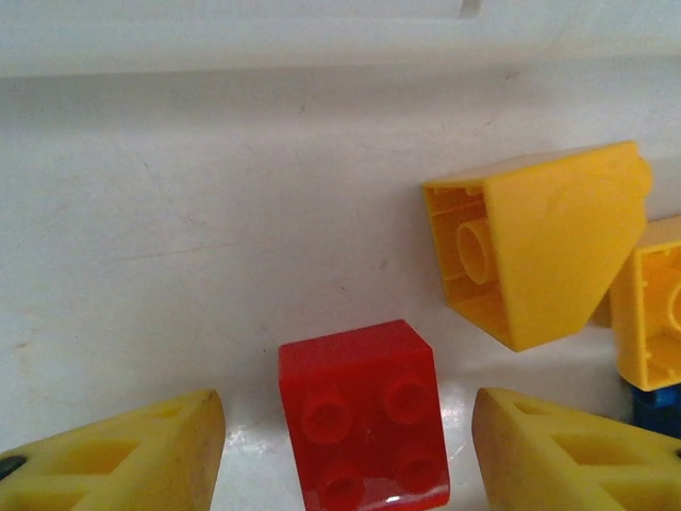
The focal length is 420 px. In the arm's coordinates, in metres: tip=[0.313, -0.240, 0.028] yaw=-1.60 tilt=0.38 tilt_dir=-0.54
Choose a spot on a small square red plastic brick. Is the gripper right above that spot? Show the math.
Small square red plastic brick: at (362, 410)
Going straight down, the gripper lands at: (348, 410)
Gap right in the image ≈ 0.001 m
Gap up in the image ≈ 0.006 m
Image right, in the arm's axes = (cos(yaw), sin(yaw)) = (cos(-1.60), sin(-1.60)) = (-0.029, -1.000)
Image up, in the arm's axes = (-sin(yaw), cos(yaw)) = (1.000, -0.029)
Move = gap right × image right + gap up × image up = 0.001 × (-0.029, -1.000) + 0.006 × (1.000, -0.029) = (0.006, -0.001) m
Target = tip + move = (0.313, -0.240) + (0.006, -0.001) = (0.319, -0.241) m
Distance to move = √(0.006² + (-0.001)²) = 0.006 m
Lined up (within 0.02 m)? 0.006 < 0.02, so yes
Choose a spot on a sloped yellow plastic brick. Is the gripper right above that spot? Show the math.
Sloped yellow plastic brick: at (543, 240)
Going straight down, the gripper lands at: (348, 410)
Gap right in the image ≈ 0.030 m
Gap up in the image ≈ 0.040 m
Image right, in the arm's axes = (cos(yaw), sin(yaw)) = (cos(-1.60), sin(-1.60)) = (-0.029, -1.000)
Image up, in the arm's axes = (-sin(yaw), cos(yaw)) = (1.000, -0.029)
Move = gap right × image right + gap up × image up = 0.030 × (-0.029, -1.000) + 0.040 × (1.000, -0.029) = (0.039, -0.031) m
Target = tip + move = (0.313, -0.240) + (0.039, -0.031) = (0.352, -0.271) m
Distance to move = √(0.039² + (-0.031)²) = 0.050 m
Lined up (within 0.02 m)? 0.050 ≥ 0.02, so no
